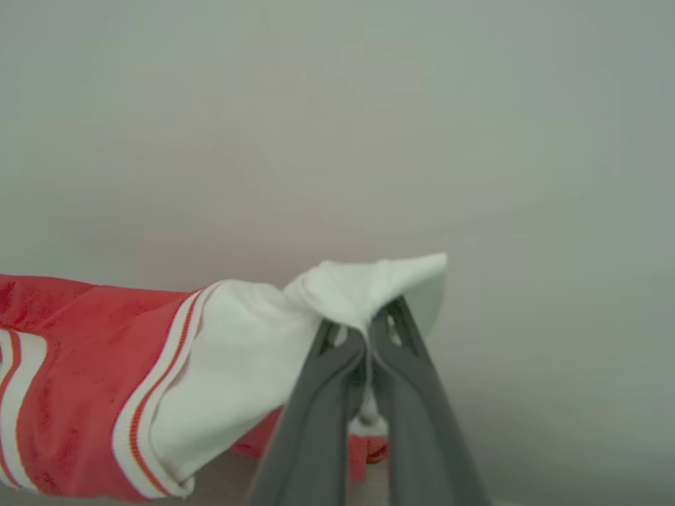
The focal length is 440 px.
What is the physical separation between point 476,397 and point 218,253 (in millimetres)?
275

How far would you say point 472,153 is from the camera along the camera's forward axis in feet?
0.909

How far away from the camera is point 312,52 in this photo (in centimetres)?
27.0

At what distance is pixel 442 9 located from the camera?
238 millimetres

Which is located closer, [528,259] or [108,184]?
[528,259]

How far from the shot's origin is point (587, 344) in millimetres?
338

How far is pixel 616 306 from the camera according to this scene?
1.021 feet

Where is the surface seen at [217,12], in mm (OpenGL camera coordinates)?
(-73, 146, -271)

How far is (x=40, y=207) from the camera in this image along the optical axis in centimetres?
41.0

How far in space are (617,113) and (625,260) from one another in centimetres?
10.5

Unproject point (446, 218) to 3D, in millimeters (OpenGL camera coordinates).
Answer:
(78, 25, -307)

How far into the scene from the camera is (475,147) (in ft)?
0.901

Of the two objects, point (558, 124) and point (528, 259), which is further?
point (528, 259)

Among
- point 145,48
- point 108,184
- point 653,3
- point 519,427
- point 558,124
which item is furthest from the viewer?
point 519,427

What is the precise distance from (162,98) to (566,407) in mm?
424

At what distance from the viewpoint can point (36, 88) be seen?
1.105 feet

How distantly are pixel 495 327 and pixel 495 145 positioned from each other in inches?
6.15

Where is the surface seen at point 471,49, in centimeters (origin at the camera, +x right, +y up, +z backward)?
(7.6, 11.5, -24.5)

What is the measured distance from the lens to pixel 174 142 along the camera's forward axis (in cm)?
33.2

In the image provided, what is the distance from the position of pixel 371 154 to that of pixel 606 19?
0.151 meters

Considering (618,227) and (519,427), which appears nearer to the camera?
(618,227)

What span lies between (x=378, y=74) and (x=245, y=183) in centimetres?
13.0

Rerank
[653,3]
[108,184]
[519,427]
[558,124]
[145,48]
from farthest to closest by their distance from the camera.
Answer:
1. [519,427]
2. [108,184]
3. [145,48]
4. [558,124]
5. [653,3]
